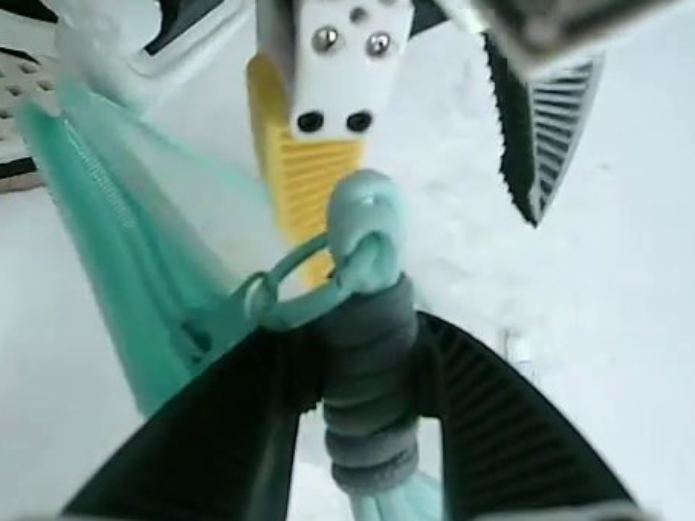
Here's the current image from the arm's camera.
<question>what is distance of the surface at (533, 414) to the camera
Use metres. No need to be exact.</question>
<answer>0.10</answer>
<question>Which is nearer to the camera, would you say: the surface at (345, 372) or the surface at (443, 200)?</question>
<answer>surface at (345, 372)</answer>
<question>depth of the surface at (242, 443)
Use metres. No need to be exact.</question>
<answer>0.10</answer>
<question>Farther one, the surface at (668, 355) or the surface at (26, 387)?</question>
<answer>surface at (668, 355)</answer>
<question>What's the z-distance of the surface at (116, 376) from the camera (metres)? No need to be exact.</question>
<answer>0.28</answer>
